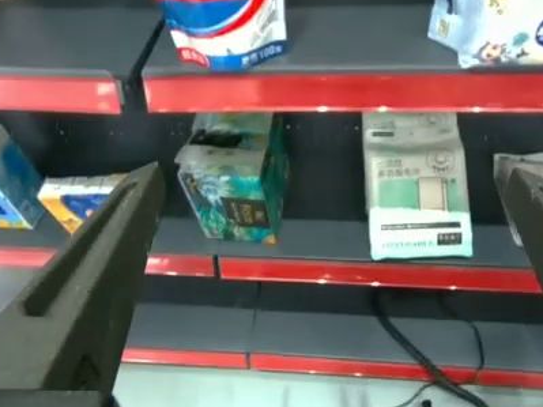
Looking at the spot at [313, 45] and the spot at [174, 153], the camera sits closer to the spot at [313, 45].
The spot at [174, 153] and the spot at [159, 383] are 23.6 inches apart.
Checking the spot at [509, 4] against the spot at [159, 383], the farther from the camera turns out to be the spot at [159, 383].
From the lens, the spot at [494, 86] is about 18.1 inches away.
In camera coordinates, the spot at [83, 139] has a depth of 38.0 inches.
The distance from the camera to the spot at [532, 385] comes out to 39.9 inches.
